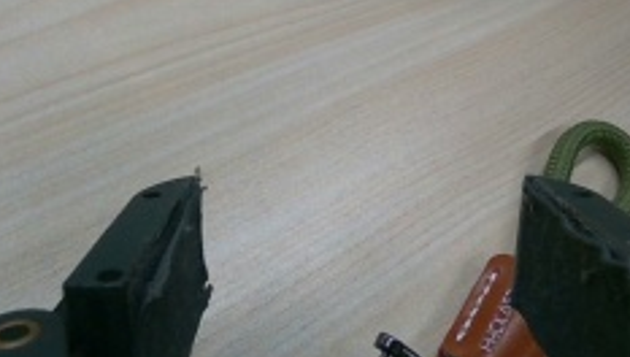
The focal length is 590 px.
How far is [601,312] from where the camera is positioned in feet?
0.243

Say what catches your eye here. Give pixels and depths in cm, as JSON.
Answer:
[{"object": "orange leather tag", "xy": [490, 355], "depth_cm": 12.2}]

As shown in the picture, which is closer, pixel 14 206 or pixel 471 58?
pixel 14 206

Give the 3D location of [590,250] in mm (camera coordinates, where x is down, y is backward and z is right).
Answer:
(9, -77, 36)

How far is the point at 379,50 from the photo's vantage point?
18.6cm

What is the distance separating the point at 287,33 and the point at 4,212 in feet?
0.312

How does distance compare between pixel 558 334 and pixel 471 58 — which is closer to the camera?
pixel 558 334

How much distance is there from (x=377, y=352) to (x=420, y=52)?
3.97 inches

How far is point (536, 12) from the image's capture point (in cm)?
21.6

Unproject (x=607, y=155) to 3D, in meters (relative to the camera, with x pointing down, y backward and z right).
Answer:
(-0.007, -0.175, 0.087)

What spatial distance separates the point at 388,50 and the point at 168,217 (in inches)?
4.79

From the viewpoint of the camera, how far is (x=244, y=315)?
0.127 m

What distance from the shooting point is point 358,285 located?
0.137 metres

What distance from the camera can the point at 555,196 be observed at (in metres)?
0.090

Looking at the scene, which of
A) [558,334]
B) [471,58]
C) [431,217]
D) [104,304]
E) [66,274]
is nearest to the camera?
[104,304]

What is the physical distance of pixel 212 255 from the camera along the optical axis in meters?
0.133

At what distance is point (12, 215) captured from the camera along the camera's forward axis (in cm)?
12.9
